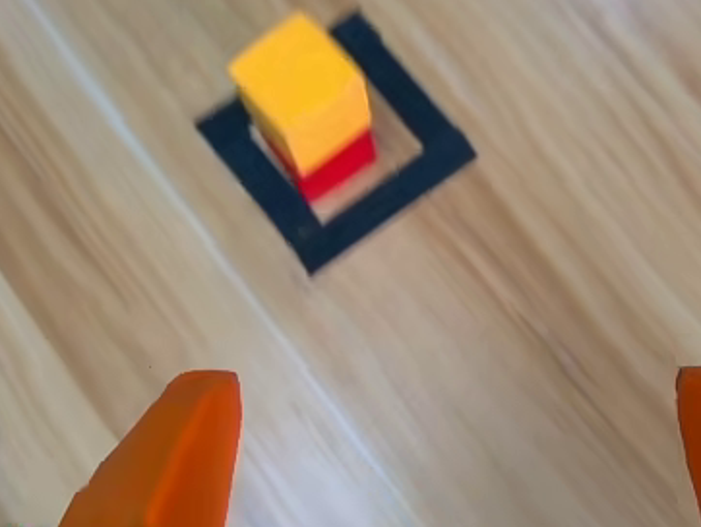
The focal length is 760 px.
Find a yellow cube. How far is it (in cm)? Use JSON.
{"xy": [299, 84], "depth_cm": 29.8}
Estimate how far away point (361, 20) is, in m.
0.388
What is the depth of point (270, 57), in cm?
30.0
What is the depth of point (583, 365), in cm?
35.8
